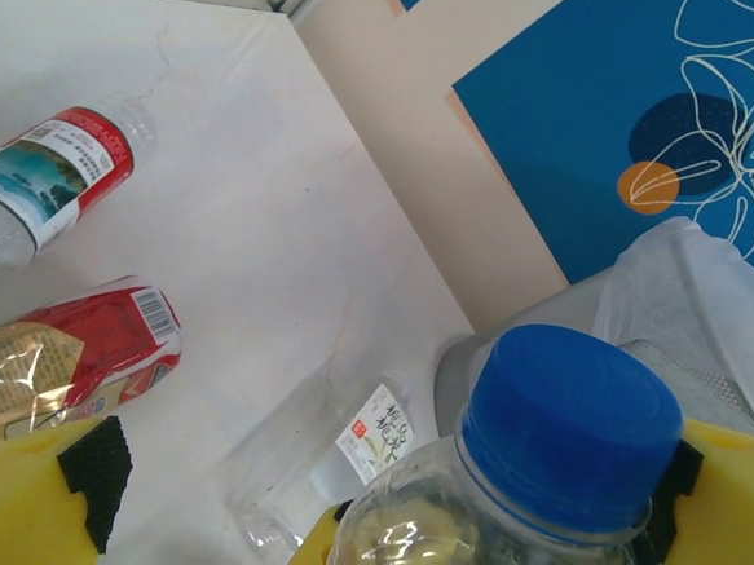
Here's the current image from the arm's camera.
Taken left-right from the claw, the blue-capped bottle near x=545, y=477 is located 26 mm to the right.
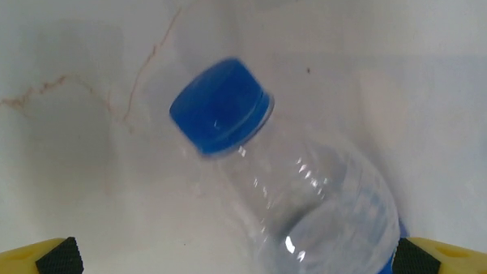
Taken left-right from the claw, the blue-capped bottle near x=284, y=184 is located 27 mm to the right.
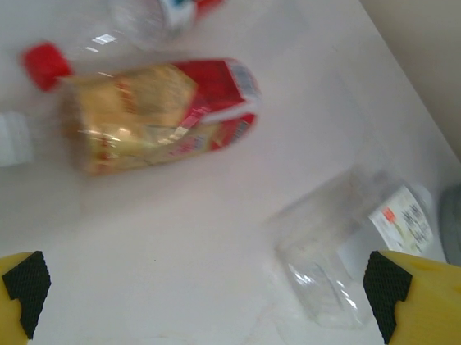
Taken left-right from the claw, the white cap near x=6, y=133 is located 106 mm to the left.
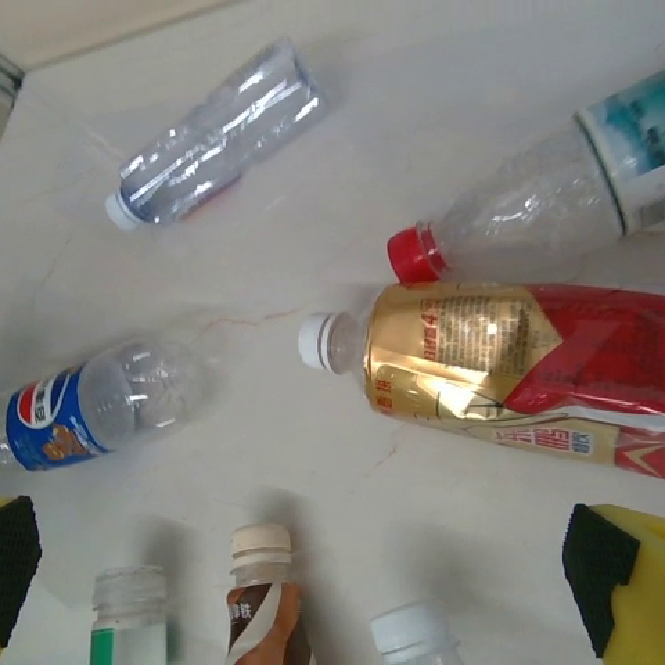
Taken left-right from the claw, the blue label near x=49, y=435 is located 163 mm to the left.
